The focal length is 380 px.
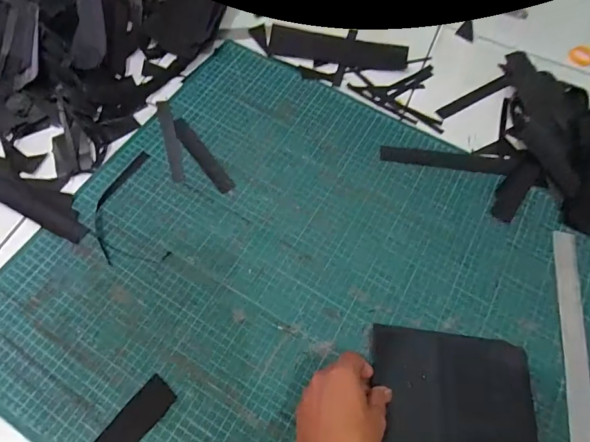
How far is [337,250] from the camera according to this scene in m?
0.50

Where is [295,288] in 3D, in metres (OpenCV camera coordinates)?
(-0.001, 0.084, 0.476)

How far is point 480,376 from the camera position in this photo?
1.439 ft

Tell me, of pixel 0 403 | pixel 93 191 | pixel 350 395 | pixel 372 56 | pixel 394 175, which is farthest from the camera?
pixel 372 56

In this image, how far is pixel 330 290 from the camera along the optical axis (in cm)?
47.9

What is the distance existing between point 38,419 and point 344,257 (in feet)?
1.27

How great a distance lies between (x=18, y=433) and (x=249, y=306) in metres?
0.27

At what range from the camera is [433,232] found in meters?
0.53

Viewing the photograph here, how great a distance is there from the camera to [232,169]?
1.780ft

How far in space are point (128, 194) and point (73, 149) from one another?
0.11 meters

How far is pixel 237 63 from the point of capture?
0.63 metres

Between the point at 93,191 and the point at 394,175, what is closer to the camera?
the point at 93,191

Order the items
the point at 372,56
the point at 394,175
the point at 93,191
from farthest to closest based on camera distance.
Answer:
the point at 372,56 > the point at 394,175 > the point at 93,191

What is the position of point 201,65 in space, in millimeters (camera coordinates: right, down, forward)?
(-154, -257, 625)

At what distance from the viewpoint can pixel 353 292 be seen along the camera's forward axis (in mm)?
481

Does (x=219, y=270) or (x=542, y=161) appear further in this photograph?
(x=542, y=161)

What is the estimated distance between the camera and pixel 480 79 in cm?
65.3

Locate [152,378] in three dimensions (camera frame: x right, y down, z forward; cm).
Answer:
(-15.8, 17.5, 41.9)

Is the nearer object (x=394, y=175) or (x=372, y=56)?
(x=394, y=175)

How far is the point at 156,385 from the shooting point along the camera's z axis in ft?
1.37

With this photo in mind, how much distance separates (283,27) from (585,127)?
518mm

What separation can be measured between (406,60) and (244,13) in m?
0.30

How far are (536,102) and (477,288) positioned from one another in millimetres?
341
